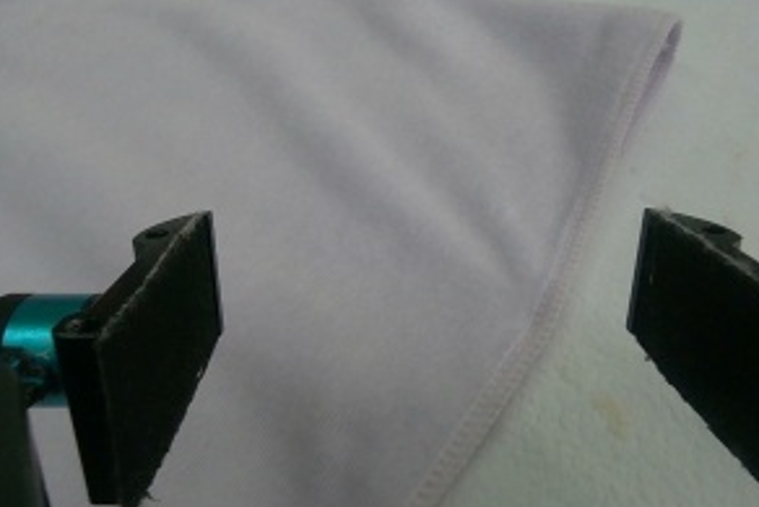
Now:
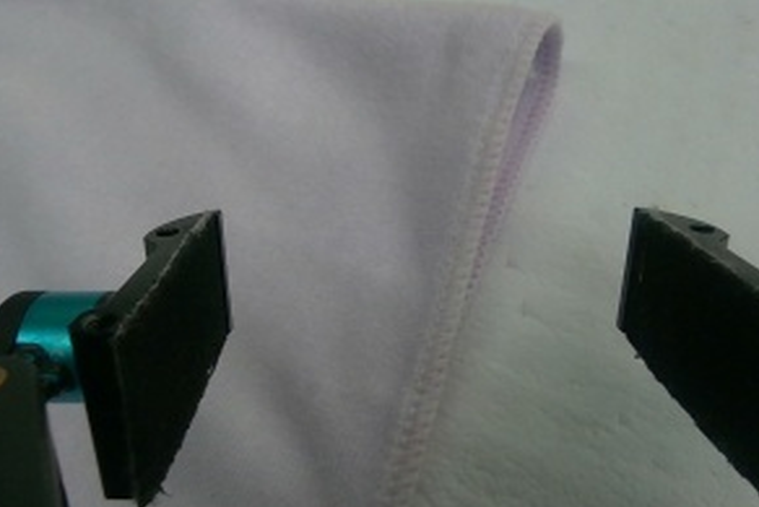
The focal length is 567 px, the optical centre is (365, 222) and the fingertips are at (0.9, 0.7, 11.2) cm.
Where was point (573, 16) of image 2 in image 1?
[690, 17]
